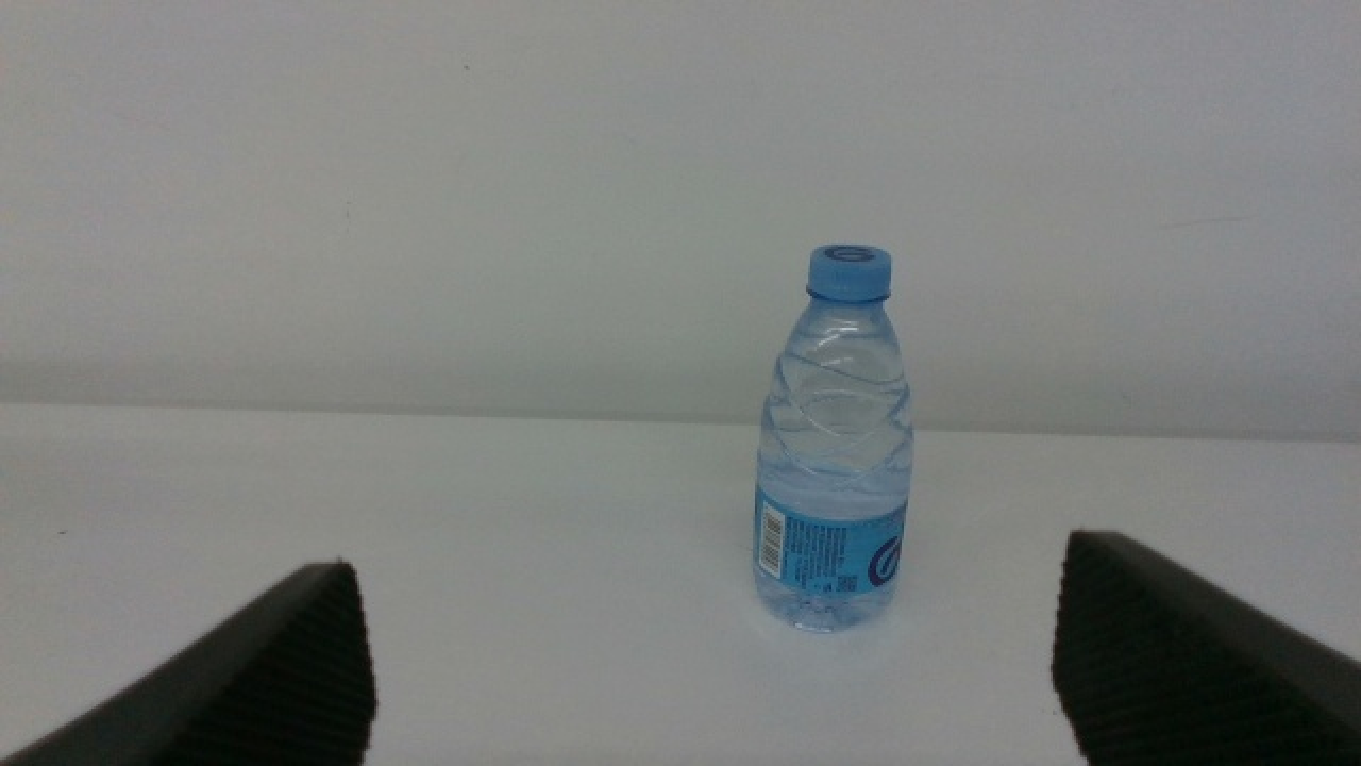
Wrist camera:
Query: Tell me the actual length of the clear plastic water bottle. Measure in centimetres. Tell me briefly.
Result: Along its longest axis, the clear plastic water bottle measures 16.1 cm.
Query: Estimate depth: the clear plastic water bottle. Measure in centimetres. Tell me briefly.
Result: In camera coordinates, the clear plastic water bottle has a depth of 37.0 cm.
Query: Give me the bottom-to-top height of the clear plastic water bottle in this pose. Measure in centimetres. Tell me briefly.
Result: The clear plastic water bottle rises 17.3 cm from the work surface.
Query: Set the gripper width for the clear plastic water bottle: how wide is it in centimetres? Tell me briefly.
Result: The clear plastic water bottle has a width of 5.9 cm.
